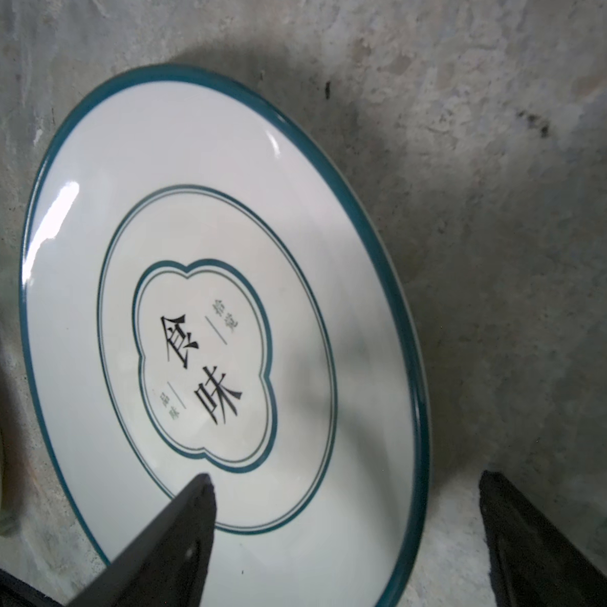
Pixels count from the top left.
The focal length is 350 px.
How far should the end effector advance along its axis to be level with the plate at (186, 232), in cm? Return JSON.
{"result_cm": 6.5}
Is the plate at (186, 232) left or right of the gripper, and by how much, in cm? Return JSON. Count right as positive.
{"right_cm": -5.8}
